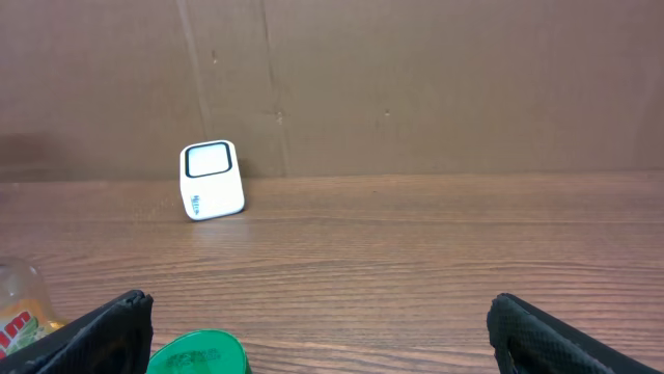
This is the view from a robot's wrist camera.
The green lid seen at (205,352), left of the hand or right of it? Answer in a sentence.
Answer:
To reach the green lid seen at (205,352), the hand has to go left.
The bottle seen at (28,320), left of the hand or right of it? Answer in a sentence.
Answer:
To reach the bottle seen at (28,320), the hand has to go left.
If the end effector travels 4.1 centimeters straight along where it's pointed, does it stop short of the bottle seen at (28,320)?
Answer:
Yes.
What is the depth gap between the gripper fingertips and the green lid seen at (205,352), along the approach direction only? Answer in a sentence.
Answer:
Moving straight along its axis, the tool tip reaches the level of the green lid seen at (205,352) after 7.3 centimeters.
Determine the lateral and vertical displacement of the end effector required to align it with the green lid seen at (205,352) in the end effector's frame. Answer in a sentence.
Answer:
The in-plane displacement from the gripper axis to the green lid seen at (205,352) amounts to 7.7 centimeters to the left and 10.9 centimeters down.
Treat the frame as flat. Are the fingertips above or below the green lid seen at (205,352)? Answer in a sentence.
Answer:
The fingertips appear above the green lid seen at (205,352) in the frame.
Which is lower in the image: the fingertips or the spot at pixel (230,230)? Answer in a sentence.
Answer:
The fingertips are lower in the image.
